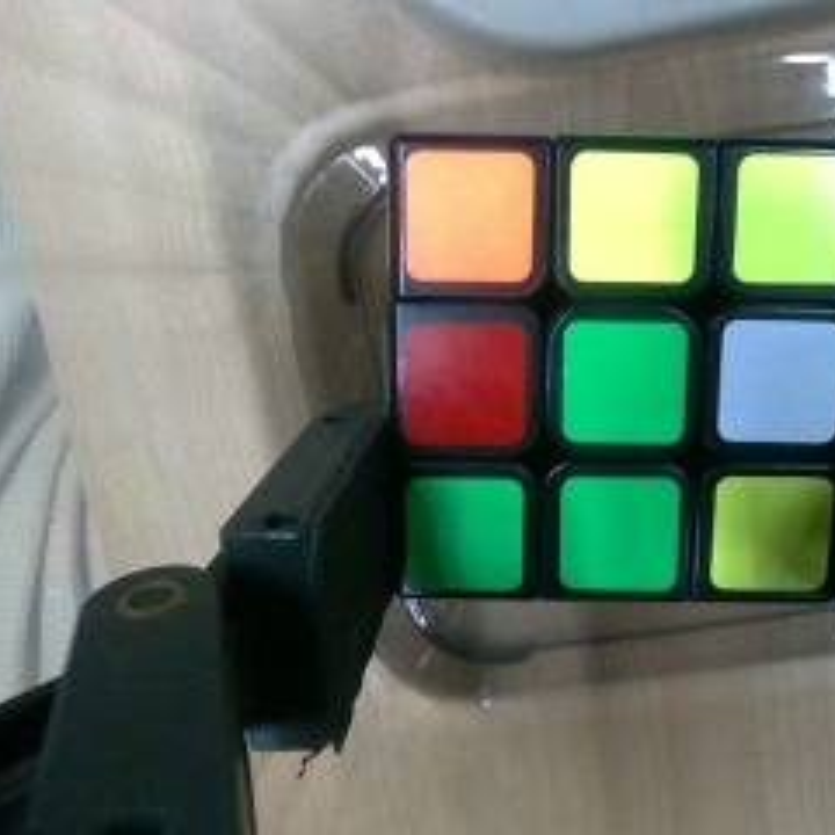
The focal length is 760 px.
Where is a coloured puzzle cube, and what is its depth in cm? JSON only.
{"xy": [631, 269], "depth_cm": 8.8}
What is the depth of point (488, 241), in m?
0.09
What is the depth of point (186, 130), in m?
0.14
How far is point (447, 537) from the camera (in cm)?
9.5
